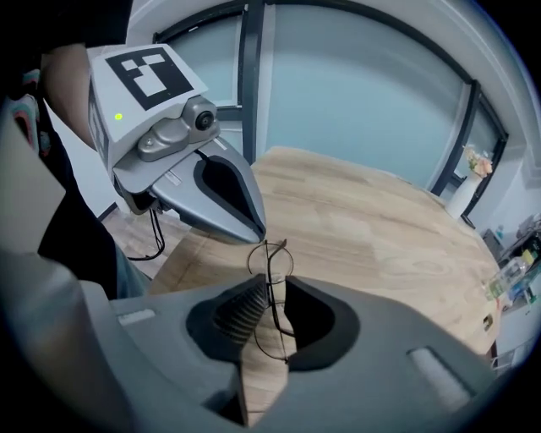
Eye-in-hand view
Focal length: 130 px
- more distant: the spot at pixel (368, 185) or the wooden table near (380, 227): spot at pixel (368, 185)
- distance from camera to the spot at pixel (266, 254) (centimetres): 16.4
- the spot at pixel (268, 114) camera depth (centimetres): 78.8
